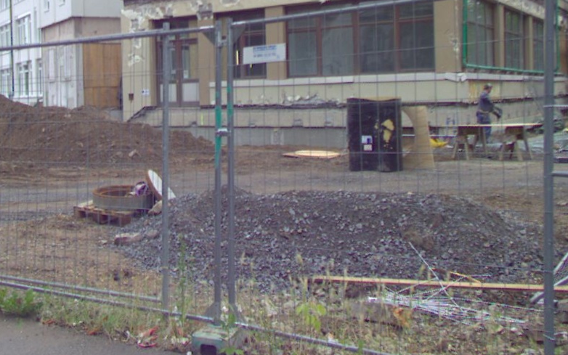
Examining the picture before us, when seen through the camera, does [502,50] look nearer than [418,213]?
No

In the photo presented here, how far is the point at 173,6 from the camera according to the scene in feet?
91.9

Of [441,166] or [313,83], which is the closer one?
[441,166]

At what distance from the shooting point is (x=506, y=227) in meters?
7.57

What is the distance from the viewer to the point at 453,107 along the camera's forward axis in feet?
78.8

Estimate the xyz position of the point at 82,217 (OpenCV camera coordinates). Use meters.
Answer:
(-2.44, 0.50, 8.66)

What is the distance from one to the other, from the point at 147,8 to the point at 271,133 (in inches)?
290

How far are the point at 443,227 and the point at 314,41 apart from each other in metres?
22.9

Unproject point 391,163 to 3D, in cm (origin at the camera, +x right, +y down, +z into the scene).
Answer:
(209, -31, 1563)

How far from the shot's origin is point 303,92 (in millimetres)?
25964

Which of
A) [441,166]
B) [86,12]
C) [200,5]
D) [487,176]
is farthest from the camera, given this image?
[86,12]

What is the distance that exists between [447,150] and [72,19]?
86.8 feet

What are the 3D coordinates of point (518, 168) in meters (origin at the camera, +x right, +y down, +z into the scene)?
(4.53, -0.23, 16.00)

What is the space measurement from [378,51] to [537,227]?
2943 cm

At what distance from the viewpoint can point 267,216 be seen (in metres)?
7.50

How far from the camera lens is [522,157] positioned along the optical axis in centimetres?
1767

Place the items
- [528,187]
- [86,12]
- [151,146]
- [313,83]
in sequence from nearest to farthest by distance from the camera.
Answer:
1. [528,187]
2. [151,146]
3. [313,83]
4. [86,12]

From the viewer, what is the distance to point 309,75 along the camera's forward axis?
26.1 meters

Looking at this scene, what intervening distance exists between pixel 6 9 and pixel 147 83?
42957mm

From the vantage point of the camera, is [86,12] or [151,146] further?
[86,12]

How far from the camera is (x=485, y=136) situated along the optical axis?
19159 mm

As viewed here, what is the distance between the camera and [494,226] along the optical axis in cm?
754

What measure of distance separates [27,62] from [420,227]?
5773 centimetres
